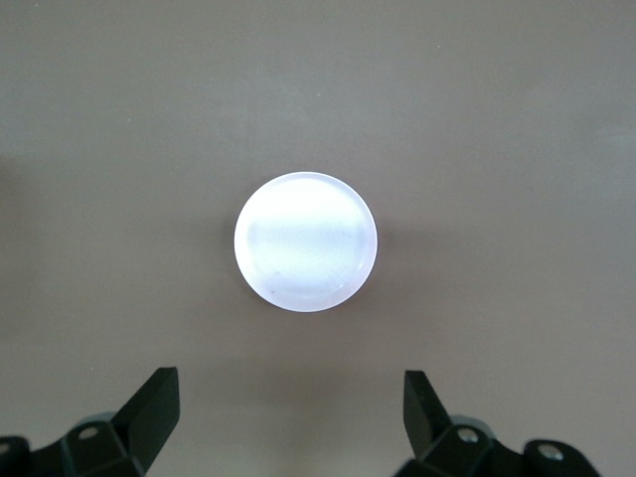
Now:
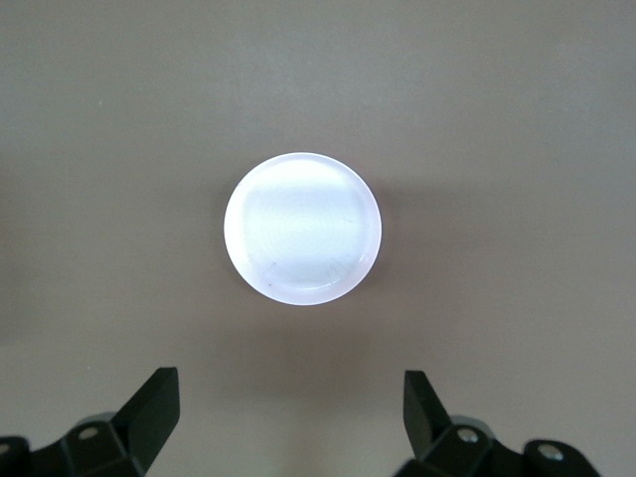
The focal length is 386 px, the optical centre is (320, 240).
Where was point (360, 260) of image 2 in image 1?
[356, 272]
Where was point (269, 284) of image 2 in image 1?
[272, 291]
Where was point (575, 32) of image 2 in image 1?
[545, 82]
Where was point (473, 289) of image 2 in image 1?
[458, 303]
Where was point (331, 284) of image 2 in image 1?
[329, 293]
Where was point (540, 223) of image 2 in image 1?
[517, 244]
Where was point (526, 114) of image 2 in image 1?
[505, 148]
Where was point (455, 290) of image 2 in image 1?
[442, 303]
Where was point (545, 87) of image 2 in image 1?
[520, 126]
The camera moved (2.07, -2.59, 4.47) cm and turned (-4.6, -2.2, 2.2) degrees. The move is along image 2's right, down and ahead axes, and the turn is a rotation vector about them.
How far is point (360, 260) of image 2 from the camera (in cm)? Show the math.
Match in image 1: (356, 272)
Lens distortion: small
With the camera's turn undone = (356, 272) rotated by (4.6, 2.2, -2.2) degrees = (371, 239)
Shift in y = 239 - 260 = -21 px
Pixels from centre = 239 - 240 = -1 px
Depth = (focal length * move down - pixels from centre * move ahead) / shift = (386 * (-2.59) - (-1) * 4.47) / (-21) = (-999.74 - (-4.47)) / (-21) = -995.27 / (-21) = 47.4 cm
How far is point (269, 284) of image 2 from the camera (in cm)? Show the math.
Match in image 1: (272, 291)
Lens distortion: small
With the camera's turn undone = (272, 291) rotated by (4.6, 2.2, -2.2) degrees = (289, 261)
Shift in y = 261 - 284 = -23 px
Pixels from centre = 261 - 240 = 21 px
Depth = (focal length * move down - pixels from centre * move ahead) / shift = (386 * (-2.59) - 21 * 4.47) / (-23) = (-999.74 - 93.87) / (-23) = -1093.61 / (-23) = 47.5 cm
